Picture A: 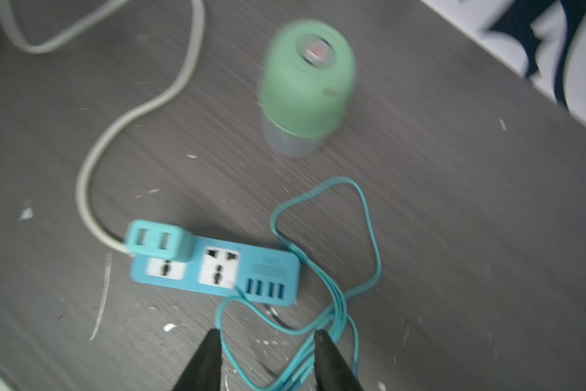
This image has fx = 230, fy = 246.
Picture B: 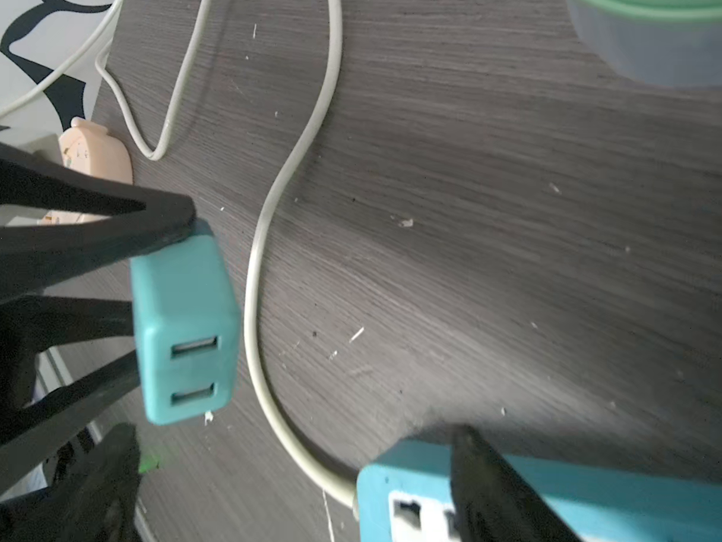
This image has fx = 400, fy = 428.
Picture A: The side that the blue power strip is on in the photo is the left.
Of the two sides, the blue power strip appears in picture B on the right.
